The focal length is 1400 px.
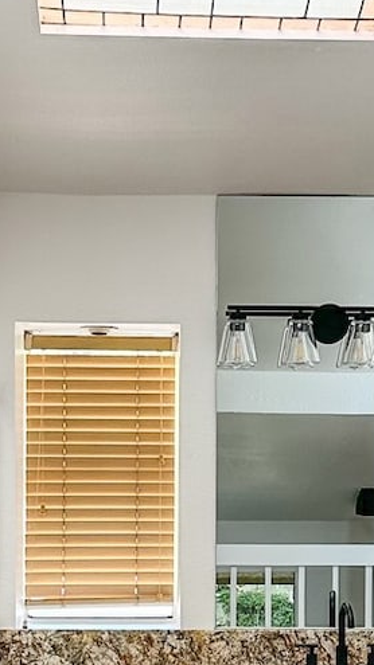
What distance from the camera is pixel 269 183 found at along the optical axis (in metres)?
4.50

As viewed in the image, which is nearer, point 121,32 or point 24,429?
point 121,32

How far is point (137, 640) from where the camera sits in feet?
14.3

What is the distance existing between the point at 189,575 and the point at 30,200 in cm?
131

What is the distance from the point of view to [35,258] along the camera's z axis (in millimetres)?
4537

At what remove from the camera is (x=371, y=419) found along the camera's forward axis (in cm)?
447

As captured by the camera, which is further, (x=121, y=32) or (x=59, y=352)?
(x=59, y=352)

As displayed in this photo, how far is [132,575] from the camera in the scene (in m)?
4.49

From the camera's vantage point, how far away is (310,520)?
4419mm

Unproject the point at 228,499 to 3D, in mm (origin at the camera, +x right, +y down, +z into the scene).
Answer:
(131, 534, 4455)

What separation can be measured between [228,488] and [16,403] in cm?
73

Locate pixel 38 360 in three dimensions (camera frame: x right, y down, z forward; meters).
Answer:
(-0.48, 0.09, 4.56)

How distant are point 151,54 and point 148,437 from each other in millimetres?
1270

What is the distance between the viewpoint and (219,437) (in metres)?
4.48

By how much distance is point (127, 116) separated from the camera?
163 inches

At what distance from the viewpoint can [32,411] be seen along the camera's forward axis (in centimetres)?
453

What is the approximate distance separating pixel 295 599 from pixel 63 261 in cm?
132

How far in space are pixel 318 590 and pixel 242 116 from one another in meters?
1.50

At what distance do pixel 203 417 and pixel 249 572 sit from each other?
52cm

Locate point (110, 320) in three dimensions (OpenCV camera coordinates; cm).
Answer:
(-24, -4, 452)
